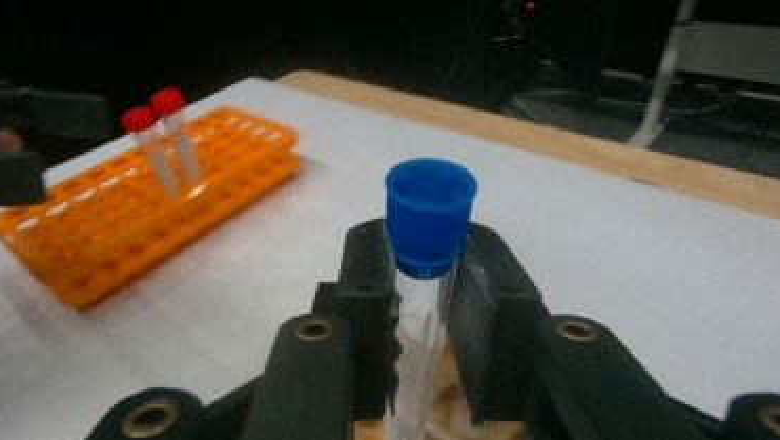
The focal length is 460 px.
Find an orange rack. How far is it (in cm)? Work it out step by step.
Pixel: (106, 228)
Edge pixels: (27, 267), (294, 137)
Size in pixels = sqrt((294 - 27)^2 + (267 - 137)^2) = 297 px
Physical size ≈ 23.3 cm
Distance from the camera = focal length * physical size / size in pixels = 460 * 23.3 / 297 = 36.1 cm
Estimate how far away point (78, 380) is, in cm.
29.7
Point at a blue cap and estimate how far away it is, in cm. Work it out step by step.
Pixel: (432, 186)
Edge pixels: (430, 158), (430, 276)
Size in pixels = 276 - 158 = 118 px
Physical size ≈ 2.0 cm
Distance from the camera = focal length * physical size / size in pixels = 460 * 2.0 / 118 = 7.8 cm
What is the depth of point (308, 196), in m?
0.44
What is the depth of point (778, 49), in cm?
129.7
